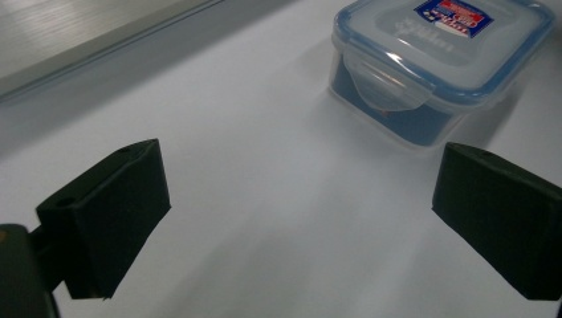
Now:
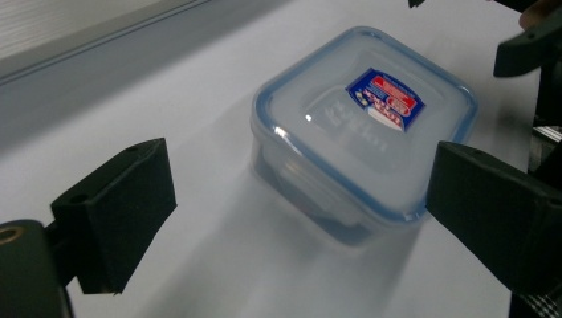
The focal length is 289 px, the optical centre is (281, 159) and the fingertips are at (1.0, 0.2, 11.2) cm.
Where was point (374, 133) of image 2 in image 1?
[441, 38]
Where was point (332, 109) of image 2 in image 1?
[401, 23]
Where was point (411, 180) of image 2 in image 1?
[478, 71]
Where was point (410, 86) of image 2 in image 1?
[477, 6]
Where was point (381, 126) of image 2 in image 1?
[447, 34]
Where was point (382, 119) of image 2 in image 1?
[449, 29]
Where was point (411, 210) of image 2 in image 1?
[479, 90]
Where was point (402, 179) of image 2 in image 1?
[469, 70]
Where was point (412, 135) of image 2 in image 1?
[479, 40]
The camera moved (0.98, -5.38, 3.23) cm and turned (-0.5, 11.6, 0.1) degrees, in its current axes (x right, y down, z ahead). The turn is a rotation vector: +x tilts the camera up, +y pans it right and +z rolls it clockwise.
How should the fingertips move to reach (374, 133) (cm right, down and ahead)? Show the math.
Same point in image 1: (441, 38)
Lens distortion: small
With the camera's turn undone = (441, 38) rotated by (0.5, -11.6, -0.1) degrees = (372, 45)
Parallax in y = 45 − 133 = -88 px
Pixels from centre = 45 − 159 = -114 px
Depth = (focal length × move down − pixels from centre × move ahead) / parallax = (289 × (-5.38) − (-114) × 3.23) / (-88) = (-1554.82 − (-368.22)) / (-88) = -1186.6 / (-88) = 13.5 cm
Right of the camera = (x − centre x) × depth / focal length = (374 − 281) × 13.5 / 289 = 4.3 cm
Down from the camera = (y − centre y) × depth / focal length = (133 − 159) × 13.5 / 289 = -1.2 cm
Offset = (right, down, depth) − fingertips = (4.3, -1.2, 13.5) − (1.0, 0.2, 11.2) = (3.3, -1.4, 2.3) cm
Between the fingers? no
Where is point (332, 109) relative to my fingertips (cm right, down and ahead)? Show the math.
Same point in image 1: (401, 23)
Lens distortion: small
With the camera's turn undone = (401, 23) rotated by (0.5, -11.6, -0.1) degrees = (337, 28)
Parallax in y = 28 − 109 = -81 px
Pixels from centre = 28 − 159 = -131 px
Depth = (focal length × move down − pixels from centre × move ahead) / parallax = (289 × (-5.38) − (-131) × 3.23) / (-81) = (-1554.82 − (-423.13)) / (-81) = -1131.69 / (-81) = 14.0 cm
Right of the camera = (x − centre x) × depth / focal length = (332 − 281) × 14.0 / 289 = 2.5 cm
Down from the camera = (y − centre y) × depth / focal length = (109 − 159) × 14.0 / 289 = -2.4 cm
Offset = (right, down, depth) − fingertips = (2.5, -2.4, 14.0) − (1.0, 0.2, 11.2) = (1.5, -2.6, 2.8) cm
Between the fingers? no
